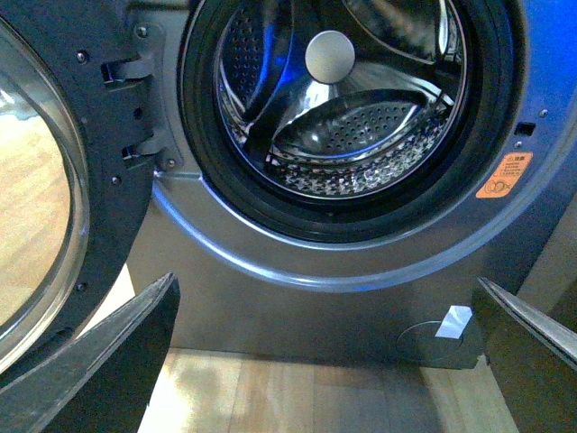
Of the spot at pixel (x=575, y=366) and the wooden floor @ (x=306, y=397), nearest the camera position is the spot at pixel (x=575, y=366).
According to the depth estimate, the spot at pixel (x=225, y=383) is 64 centimeters from the camera.
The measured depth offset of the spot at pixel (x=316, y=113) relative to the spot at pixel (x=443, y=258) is 34 centimeters.
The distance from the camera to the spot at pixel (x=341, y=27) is 75 centimeters.
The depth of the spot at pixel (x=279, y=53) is 78 centimeters.
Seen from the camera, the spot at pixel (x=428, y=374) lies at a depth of 67 centimeters.
